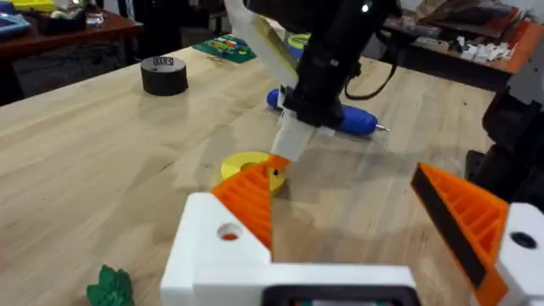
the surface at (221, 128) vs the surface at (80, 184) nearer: surface at (80, 184)
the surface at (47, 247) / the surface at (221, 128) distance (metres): 0.294
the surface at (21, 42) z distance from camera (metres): 1.017
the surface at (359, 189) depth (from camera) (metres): 0.443
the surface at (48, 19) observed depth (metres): 1.069
